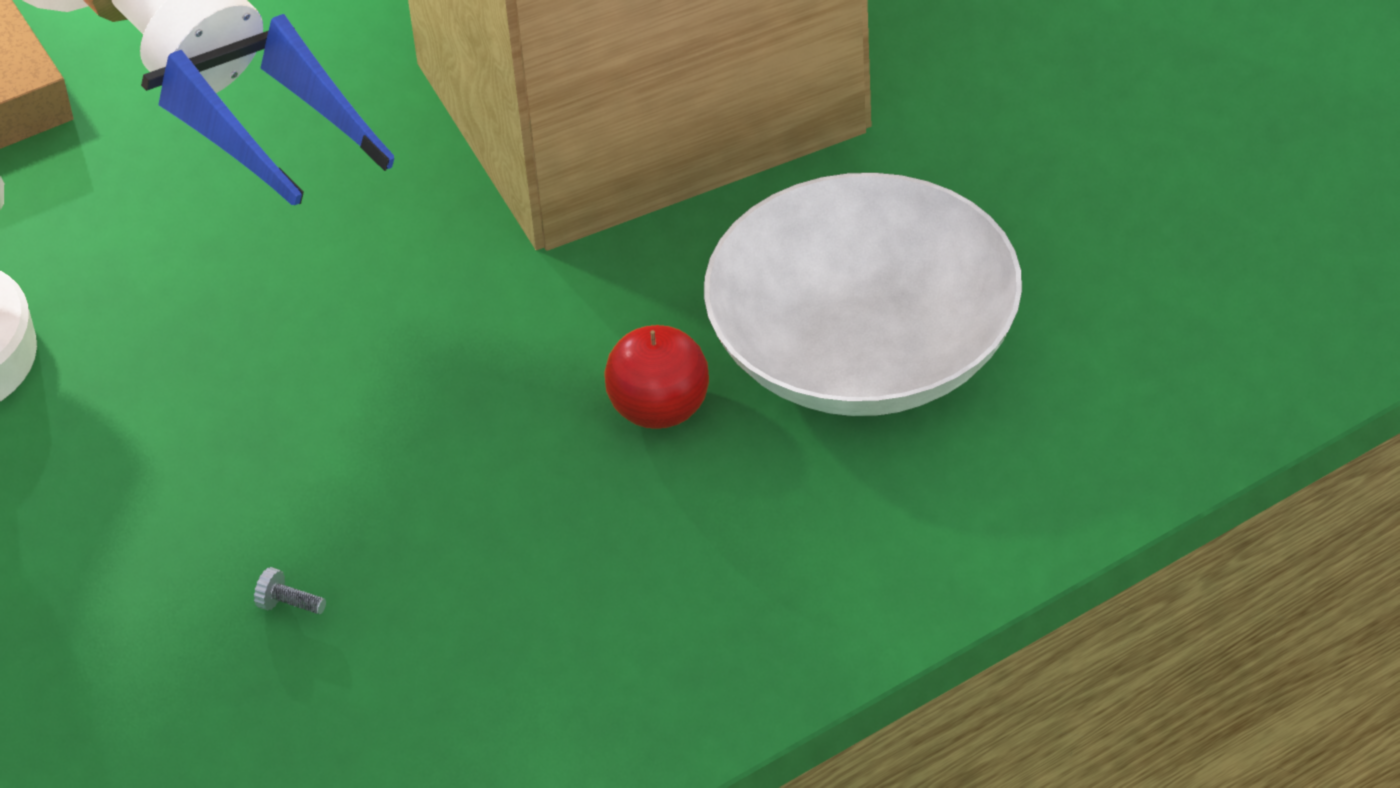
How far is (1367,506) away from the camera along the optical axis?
3069 millimetres

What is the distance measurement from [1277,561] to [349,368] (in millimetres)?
946

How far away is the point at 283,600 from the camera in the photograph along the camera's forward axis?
223.7 centimetres

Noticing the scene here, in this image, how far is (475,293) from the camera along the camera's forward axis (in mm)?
2411

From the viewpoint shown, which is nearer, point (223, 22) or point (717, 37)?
point (223, 22)

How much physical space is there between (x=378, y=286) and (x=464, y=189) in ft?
0.316

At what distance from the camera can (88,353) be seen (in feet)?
7.856

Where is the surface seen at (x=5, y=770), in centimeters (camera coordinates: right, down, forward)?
(-38.6, 20.9, 218.0)

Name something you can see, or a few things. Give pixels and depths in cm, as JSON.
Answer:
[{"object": "bowl", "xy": [863, 292], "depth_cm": 238.7}]

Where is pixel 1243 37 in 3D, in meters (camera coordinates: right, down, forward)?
(0.350, -0.230, 2.528)

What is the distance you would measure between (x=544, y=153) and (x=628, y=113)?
57 millimetres

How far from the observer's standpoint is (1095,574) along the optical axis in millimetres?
2233

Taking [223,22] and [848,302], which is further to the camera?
[848,302]

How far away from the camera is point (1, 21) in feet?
8.365

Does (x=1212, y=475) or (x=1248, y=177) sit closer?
(x=1212, y=475)

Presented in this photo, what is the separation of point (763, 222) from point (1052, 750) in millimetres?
699

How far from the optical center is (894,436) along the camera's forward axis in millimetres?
2312

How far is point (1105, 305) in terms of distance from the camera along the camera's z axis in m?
2.374
